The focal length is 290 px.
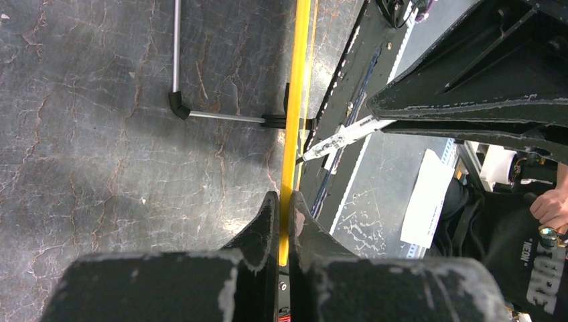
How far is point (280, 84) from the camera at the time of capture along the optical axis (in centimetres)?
33.1

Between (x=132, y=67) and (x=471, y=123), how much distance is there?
0.777ft

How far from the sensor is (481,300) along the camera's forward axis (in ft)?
0.100

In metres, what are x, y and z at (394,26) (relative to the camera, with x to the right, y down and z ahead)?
(0.168, -0.215, 0.458)

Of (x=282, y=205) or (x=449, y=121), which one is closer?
(x=282, y=205)

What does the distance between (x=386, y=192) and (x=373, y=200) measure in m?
0.046

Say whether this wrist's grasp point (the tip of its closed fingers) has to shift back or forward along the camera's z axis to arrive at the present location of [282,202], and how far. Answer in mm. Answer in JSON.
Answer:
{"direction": "back", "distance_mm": 18}

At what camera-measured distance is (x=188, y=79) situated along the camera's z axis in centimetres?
25.8

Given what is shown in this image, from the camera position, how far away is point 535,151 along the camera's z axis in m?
0.139

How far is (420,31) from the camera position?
1.736 feet

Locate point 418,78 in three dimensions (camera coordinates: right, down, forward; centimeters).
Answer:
(6.8, -4.4, 15.1)

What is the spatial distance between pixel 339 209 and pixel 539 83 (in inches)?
13.85

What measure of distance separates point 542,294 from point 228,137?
3.245 ft

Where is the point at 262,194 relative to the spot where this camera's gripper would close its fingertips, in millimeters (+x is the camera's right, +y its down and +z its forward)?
(-28, 21, 197)

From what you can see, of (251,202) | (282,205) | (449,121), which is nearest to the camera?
(282,205)

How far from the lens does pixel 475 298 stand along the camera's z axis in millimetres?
31

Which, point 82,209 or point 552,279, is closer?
point 82,209

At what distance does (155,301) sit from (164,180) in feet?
0.824

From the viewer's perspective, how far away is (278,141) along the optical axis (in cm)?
34.7

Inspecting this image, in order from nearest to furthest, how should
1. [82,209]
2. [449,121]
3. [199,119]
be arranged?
[449,121], [82,209], [199,119]

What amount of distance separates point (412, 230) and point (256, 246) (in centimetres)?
66.9

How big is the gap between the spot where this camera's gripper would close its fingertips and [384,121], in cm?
7.0

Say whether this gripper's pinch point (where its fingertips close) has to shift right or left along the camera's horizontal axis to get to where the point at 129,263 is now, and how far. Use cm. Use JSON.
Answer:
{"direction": "left", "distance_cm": 1.7}

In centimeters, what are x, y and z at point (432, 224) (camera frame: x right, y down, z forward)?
(36.3, 15.8, 72.7)

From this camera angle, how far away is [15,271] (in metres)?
0.202

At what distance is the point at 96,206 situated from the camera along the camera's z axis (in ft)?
0.750

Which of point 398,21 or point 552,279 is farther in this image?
point 552,279
